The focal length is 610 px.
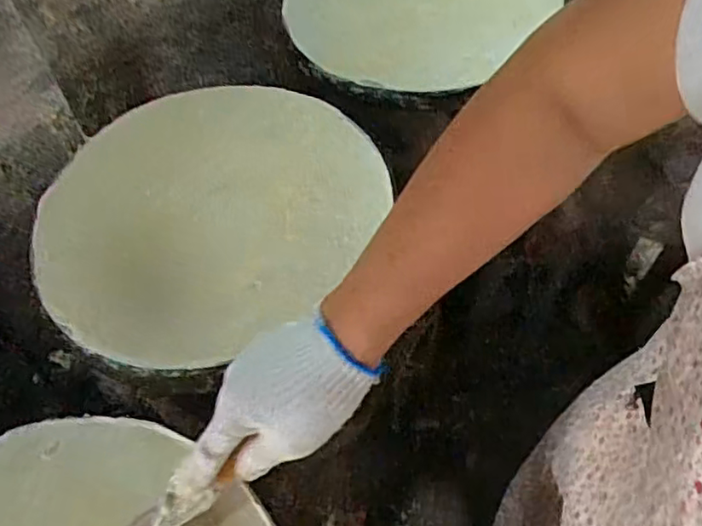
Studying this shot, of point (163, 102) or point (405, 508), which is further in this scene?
point (405, 508)

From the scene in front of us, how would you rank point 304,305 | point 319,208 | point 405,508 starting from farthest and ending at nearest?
1. point 405,508
2. point 319,208
3. point 304,305

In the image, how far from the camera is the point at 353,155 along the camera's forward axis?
0.70 meters

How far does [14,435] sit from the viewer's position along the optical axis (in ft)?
1.74

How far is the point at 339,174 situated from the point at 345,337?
31.0 centimetres

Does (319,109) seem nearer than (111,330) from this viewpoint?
No

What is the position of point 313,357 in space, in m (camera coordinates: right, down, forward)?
(-0.025, 0.063, 0.407)

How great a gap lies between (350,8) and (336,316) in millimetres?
594

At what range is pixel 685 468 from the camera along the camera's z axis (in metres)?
0.25

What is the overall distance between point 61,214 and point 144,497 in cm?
32.7

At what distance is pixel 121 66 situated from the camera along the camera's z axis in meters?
0.96

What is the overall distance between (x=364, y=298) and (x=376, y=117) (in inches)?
17.02

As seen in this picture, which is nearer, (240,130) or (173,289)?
(173,289)

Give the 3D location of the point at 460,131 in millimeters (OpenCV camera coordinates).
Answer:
(68, -82, 381)

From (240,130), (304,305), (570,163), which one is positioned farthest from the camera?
(240,130)

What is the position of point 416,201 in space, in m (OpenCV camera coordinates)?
(0.043, -0.041, 0.406)

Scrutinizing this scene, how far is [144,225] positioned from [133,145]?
5.05 inches

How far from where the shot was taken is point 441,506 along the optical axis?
1.29m

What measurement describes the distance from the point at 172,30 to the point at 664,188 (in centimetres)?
82.4

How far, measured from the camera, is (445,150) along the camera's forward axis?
1.277ft

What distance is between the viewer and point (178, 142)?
73.3cm

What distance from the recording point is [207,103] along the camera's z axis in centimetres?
77.2

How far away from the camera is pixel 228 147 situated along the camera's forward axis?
730 mm
